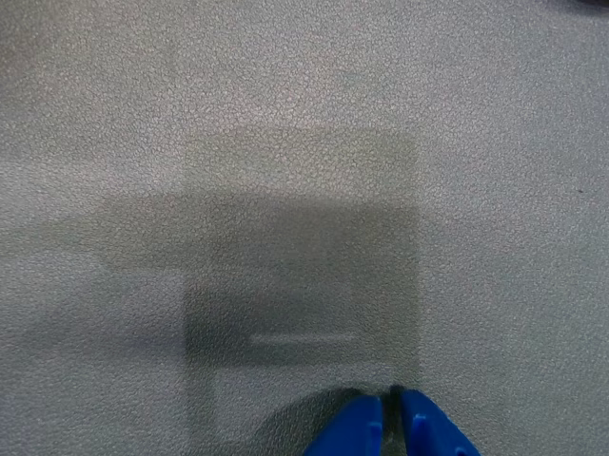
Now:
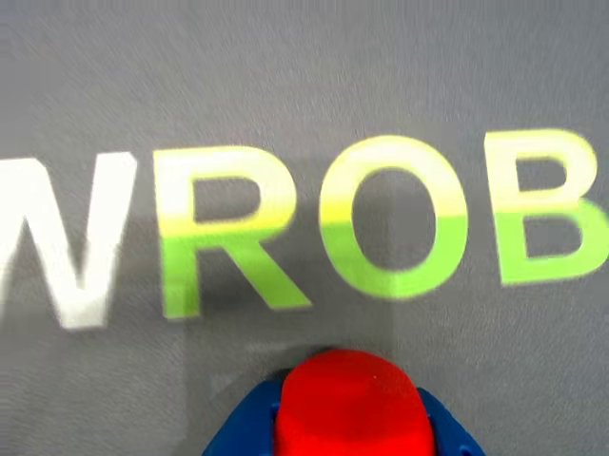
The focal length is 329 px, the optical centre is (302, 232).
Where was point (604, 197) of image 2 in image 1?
out of view
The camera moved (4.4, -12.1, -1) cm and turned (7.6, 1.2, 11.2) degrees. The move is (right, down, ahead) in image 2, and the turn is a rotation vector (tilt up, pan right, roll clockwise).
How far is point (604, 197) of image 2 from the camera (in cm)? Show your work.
Match in image 1: out of view, so can't triangulate
Depth by eye ≈ 11.6 cm
